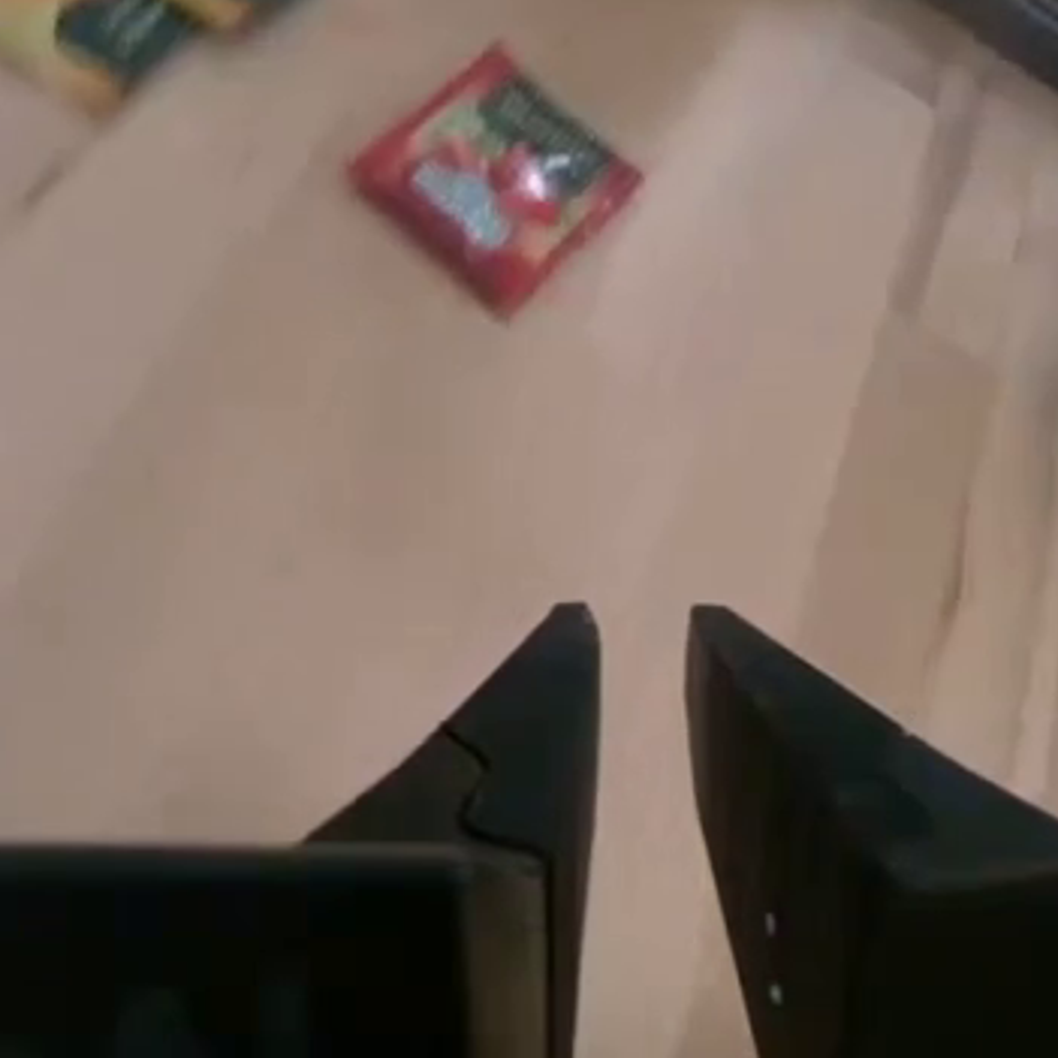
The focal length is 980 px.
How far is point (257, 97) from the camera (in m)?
0.29
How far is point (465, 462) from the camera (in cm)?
26.9
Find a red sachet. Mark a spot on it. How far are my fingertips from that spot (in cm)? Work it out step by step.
Where the fingertips would meet: at (643, 675), depth ≈ 10.9 cm
Red sachet: at (492, 173), depth ≈ 30.2 cm
Forward = object depth − fingertip depth = 30.2 − 10.9 = 19.3 cm
Right of the fingertips ≈ -2.8 cm
Down from the fingertips ≈ -12.2 cm
Distance = √(forward² + right² + down²) = √(19.3² + (-2.8)² + (-12.2)²) = 23.0 cm
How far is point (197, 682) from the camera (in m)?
0.23
